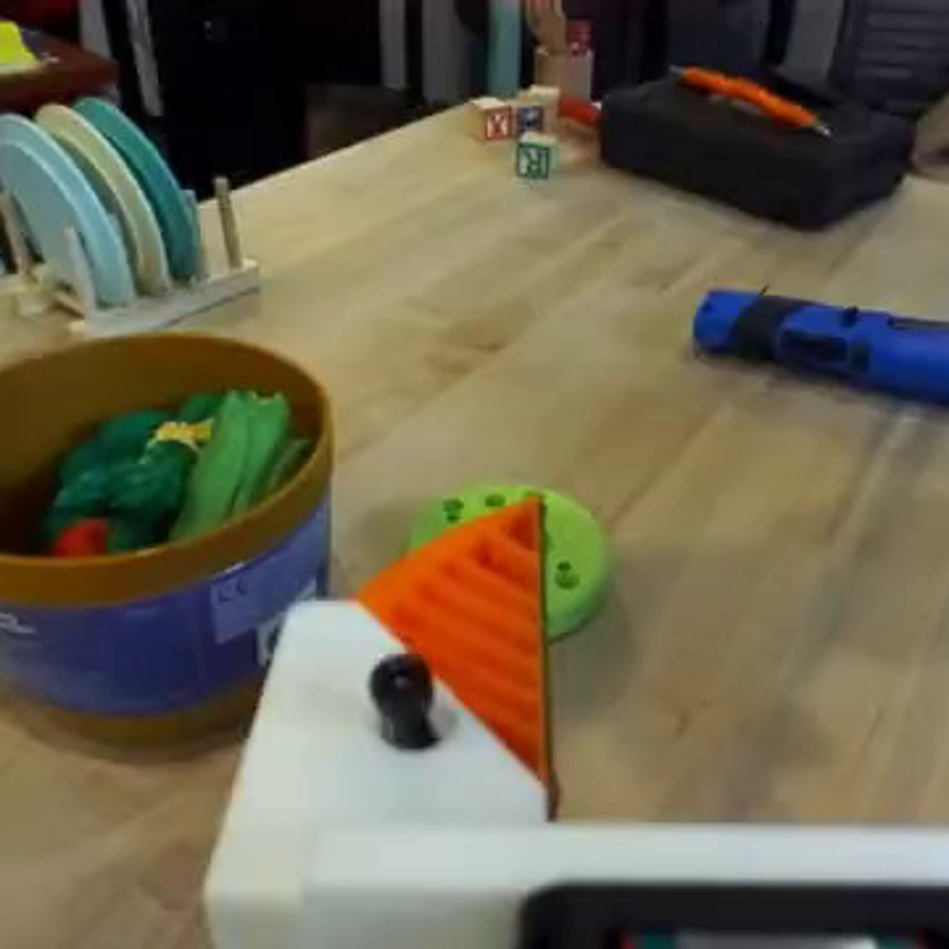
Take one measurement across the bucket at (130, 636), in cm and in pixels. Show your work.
Actual size ≈ 15.5 cm
Opposite edges: (114, 338), (114, 742)
Size in pixels = 742 - 338 = 404 px
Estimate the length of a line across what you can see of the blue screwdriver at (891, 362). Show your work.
Actual size ≈ 4.2 cm
Opposite edges: (887, 390), (900, 317)
Size in pixels = √((900 - 887)² + (390 - 317)²) = 74 px
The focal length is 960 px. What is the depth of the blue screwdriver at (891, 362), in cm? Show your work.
Depth = focal length · actual size / size in pixels = 960 · 4.2 / 74 = 54.5 cm
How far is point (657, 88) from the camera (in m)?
0.867
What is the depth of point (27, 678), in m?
0.313
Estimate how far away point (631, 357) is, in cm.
59.1
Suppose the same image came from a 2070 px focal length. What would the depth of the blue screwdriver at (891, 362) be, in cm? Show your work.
Depth = focal length · actual size / size in pixels = 2070 · 4.2 / 74 = 117.5 cm
